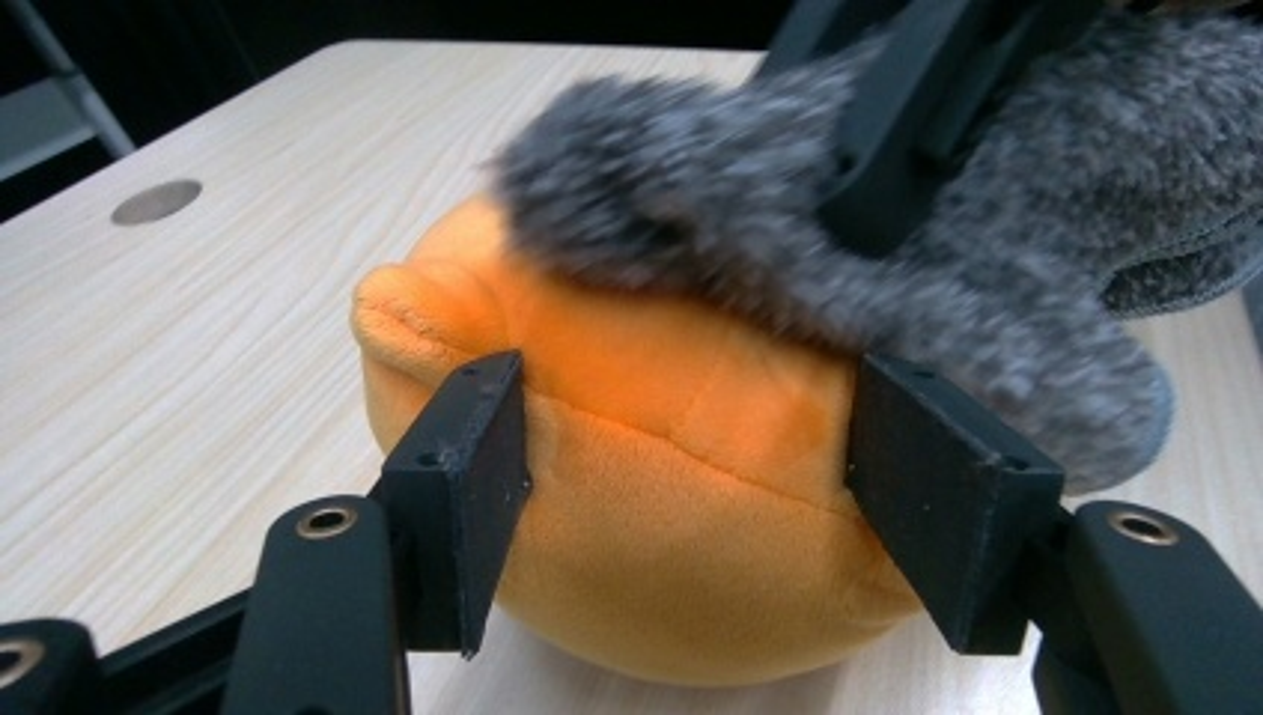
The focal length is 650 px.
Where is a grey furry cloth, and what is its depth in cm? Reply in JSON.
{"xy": [1088, 230], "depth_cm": 11.0}
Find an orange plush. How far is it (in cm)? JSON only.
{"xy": [698, 570], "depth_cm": 10.4}
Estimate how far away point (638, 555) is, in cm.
10.0
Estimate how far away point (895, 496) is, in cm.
8.2
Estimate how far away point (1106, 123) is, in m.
0.104
